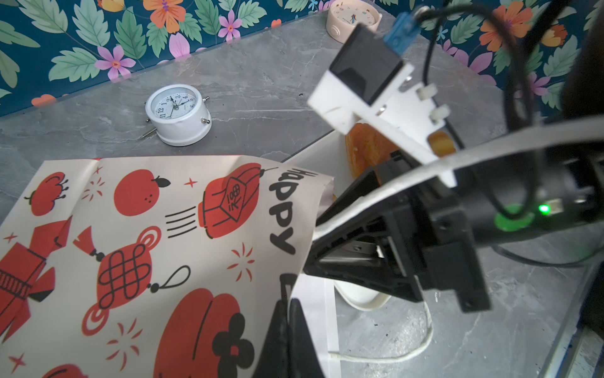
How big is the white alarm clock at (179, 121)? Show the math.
Actual span: about 9.2 cm
Endpoints: (172, 85), (185, 145)
Span in pixels = sqrt((185 - 172)^2 + (145 - 85)^2) = 61 px
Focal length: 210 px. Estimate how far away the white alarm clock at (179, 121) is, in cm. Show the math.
Depth = focal length * actual span / span in pixels = 210 * 9.2 / 61 = 31.7 cm
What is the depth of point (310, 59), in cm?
47.1
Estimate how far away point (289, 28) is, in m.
0.516
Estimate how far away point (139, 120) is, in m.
0.353
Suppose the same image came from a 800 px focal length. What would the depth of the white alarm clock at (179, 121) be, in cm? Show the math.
Depth = focal length * actual span / span in pixels = 800 * 9.2 / 61 = 120.7 cm
